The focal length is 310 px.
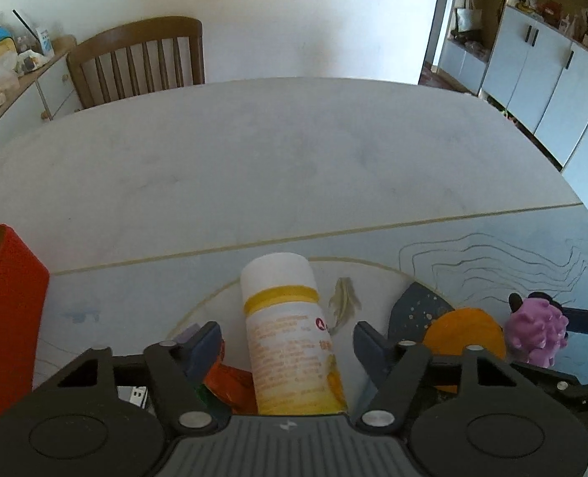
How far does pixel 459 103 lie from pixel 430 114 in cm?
9.9

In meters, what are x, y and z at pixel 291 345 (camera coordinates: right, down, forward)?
(-0.001, 0.052, 0.145)

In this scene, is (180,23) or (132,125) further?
(180,23)

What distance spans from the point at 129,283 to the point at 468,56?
290.9cm

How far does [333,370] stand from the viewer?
0.474ft

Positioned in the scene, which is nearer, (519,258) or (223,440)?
(223,440)

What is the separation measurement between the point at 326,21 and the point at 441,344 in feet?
3.625

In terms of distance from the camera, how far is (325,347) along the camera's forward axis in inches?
5.91

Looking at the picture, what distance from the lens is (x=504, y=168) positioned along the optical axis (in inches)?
12.90

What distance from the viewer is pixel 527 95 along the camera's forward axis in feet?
5.151

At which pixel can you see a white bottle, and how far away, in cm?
[286,333], 14.9 cm

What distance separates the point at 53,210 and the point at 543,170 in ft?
2.062

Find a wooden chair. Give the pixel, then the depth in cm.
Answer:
[136,59], 80.5 cm

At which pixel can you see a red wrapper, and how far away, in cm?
(228, 382), 15.6 cm

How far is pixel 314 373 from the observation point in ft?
0.449

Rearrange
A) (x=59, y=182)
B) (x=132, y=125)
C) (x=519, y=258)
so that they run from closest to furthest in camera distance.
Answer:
(x=519, y=258) → (x=59, y=182) → (x=132, y=125)

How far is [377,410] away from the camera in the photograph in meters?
0.061

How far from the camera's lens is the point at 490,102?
200.2 cm

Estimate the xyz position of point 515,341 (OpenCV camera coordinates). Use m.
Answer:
(0.156, 0.070, 0.169)

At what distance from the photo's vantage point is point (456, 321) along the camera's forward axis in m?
0.157
